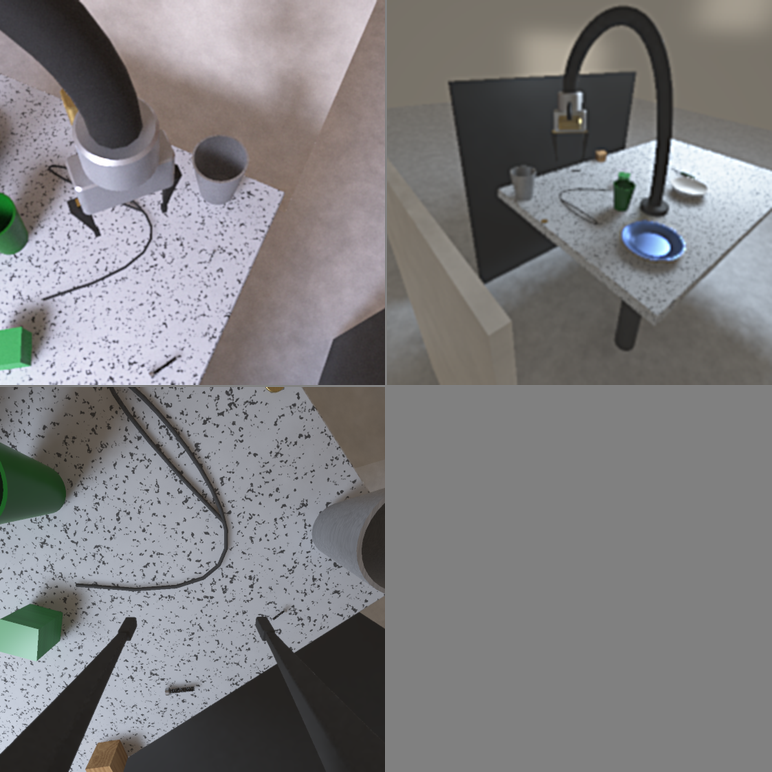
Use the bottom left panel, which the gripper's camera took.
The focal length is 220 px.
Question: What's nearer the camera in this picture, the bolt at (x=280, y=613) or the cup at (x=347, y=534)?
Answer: the cup

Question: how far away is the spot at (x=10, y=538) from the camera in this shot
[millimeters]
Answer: approx. 249mm

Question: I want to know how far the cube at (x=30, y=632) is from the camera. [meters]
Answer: approx. 0.235m

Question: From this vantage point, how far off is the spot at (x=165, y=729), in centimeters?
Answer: approx. 31.8cm

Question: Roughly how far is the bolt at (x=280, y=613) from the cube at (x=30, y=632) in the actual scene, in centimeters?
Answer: approx. 27.3cm

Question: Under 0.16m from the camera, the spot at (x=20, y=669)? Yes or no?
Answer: no

